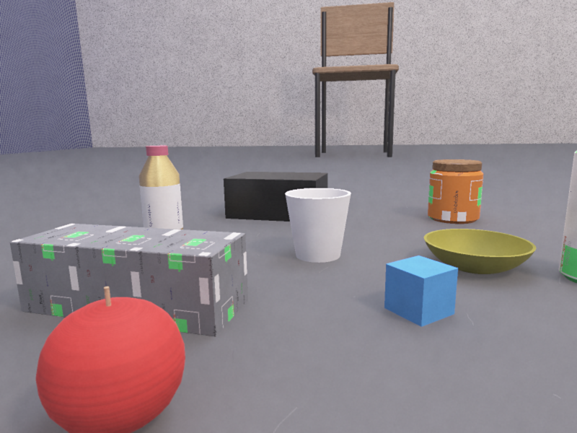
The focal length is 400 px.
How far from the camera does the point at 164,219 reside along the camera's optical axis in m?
0.576

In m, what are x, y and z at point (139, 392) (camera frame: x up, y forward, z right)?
(-0.085, 0.194, -0.072)

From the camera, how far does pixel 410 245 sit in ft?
1.804

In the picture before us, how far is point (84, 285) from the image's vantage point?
1.112 feet

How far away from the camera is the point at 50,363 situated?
19.2cm

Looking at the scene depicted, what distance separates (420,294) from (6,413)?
0.944ft

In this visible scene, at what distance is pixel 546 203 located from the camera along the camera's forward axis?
82.3 centimetres

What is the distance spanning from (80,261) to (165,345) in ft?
0.555

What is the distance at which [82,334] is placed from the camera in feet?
0.639

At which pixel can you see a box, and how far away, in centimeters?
(135, 269), 32.1 centimeters

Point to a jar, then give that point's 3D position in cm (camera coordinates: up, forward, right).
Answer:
[455,191], at (4.0, 64.7, 26.8)

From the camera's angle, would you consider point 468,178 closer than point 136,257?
No

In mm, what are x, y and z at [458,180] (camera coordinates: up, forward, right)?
(57, 642, 271)

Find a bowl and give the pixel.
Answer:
[479, 247]

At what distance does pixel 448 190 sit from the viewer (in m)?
0.652

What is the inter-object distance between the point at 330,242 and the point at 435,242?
13.1cm

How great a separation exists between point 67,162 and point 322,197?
6.693ft

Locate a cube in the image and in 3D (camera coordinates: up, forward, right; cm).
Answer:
[420, 289], at (-5.8, 32.1, 10.5)

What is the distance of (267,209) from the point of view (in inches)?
27.70

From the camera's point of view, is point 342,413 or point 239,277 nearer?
point 342,413

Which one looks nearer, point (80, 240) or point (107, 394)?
point (107, 394)
